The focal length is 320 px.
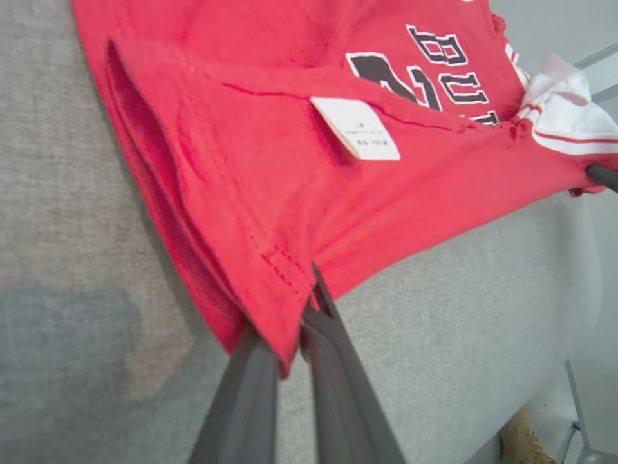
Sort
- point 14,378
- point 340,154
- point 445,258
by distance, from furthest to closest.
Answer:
1. point 445,258
2. point 340,154
3. point 14,378

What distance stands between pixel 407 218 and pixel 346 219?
1.51 inches

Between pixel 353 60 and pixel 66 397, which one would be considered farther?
pixel 353 60

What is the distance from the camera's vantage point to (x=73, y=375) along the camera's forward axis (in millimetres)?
81

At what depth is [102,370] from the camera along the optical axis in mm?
85

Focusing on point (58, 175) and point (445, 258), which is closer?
point (58, 175)

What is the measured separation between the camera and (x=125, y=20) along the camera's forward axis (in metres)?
0.095

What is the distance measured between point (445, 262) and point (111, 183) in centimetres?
17.6

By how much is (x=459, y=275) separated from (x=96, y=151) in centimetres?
19.9

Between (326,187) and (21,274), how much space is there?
0.098 meters

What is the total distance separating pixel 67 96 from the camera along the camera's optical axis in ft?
0.281

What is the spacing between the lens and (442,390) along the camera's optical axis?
185mm

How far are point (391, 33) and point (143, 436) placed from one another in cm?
21.8

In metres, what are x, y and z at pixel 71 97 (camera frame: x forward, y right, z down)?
(0.086, -0.068, -0.039)

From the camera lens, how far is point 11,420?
0.073 metres

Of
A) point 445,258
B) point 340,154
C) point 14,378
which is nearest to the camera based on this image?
point 14,378

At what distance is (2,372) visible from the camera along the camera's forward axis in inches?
2.85

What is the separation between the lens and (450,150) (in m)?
0.176

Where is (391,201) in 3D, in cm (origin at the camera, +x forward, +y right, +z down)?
(14.8, 3.8, -1.4)

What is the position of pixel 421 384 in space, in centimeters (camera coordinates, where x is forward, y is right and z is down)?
(17.4, 6.1, 8.2)

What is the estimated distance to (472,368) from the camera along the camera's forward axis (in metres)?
0.205

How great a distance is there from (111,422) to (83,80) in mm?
99

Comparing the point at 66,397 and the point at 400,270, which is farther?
the point at 400,270
